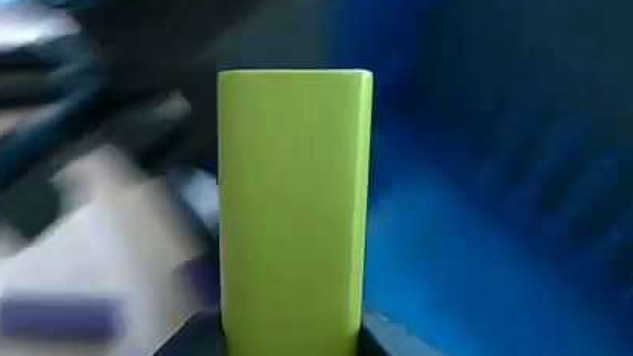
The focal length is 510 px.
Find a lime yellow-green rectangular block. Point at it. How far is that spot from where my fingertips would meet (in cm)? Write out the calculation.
Where the fingertips would meet: at (292, 330), depth ≈ 10.9 cm
Lime yellow-green rectangular block: at (292, 113), depth ≈ 8.2 cm
Forward = object depth − fingertip depth = 8.2 − 10.9 = -2.7 cm
Right of the fingertips ≈ -0.3 cm
Down from the fingertips ≈ -3.9 cm
Total distance = √(forward² + right² + down²) = √((-2.7)² + (-0.3)² + (-3.9)²) = 4.8 cm
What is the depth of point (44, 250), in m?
0.319
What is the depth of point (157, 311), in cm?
31.1
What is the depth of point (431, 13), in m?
0.389
